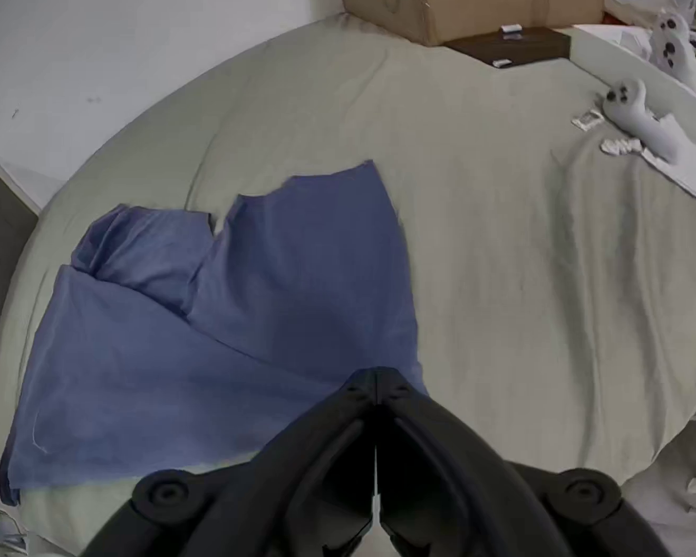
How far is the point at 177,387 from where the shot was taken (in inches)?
8.28

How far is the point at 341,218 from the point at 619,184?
0.258m

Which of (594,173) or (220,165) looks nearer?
(594,173)

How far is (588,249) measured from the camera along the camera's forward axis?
6.74 inches

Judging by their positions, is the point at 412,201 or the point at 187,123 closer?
the point at 412,201

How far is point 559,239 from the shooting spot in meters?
0.183

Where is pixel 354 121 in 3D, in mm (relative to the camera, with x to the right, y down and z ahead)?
(6, -186, 323)

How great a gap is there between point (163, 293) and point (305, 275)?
156mm

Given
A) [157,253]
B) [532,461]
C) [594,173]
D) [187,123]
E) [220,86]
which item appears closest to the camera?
[532,461]

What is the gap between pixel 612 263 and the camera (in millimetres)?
160

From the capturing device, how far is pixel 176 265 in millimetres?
280

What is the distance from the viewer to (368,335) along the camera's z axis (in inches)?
7.65

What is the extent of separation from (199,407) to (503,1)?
733mm

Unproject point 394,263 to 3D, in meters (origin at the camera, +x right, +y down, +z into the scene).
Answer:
(0.034, -0.011, 0.216)

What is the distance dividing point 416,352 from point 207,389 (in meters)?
0.155

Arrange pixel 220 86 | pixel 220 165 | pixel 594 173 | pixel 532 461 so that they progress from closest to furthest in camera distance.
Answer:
pixel 532 461 → pixel 594 173 → pixel 220 165 → pixel 220 86

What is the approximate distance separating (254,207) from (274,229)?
0.147ft

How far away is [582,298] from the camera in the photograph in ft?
0.521

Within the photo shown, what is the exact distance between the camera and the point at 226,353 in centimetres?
21.3

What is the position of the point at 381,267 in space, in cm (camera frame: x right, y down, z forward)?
(2.4, -0.8, 21.7)

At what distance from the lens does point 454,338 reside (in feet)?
0.582

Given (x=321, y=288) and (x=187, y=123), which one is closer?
(x=321, y=288)

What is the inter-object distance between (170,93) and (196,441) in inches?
41.61
